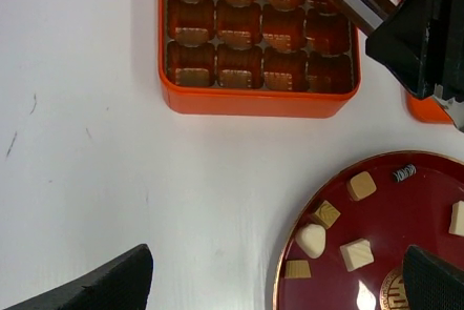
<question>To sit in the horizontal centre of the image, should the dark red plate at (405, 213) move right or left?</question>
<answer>Left.</answer>
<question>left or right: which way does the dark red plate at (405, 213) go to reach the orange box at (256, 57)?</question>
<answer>Left.</answer>
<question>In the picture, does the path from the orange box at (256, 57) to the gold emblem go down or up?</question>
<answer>Down.</answer>
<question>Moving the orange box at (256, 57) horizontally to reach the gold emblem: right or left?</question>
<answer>Right.</answer>
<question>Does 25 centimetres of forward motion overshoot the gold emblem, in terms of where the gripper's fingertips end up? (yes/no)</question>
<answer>Yes.</answer>
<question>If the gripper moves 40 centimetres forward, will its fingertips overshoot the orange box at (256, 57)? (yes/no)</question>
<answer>Yes.</answer>
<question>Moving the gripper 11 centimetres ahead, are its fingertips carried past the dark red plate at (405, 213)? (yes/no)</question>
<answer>No.</answer>
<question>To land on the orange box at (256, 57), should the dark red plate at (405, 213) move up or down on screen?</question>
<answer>Up.</answer>
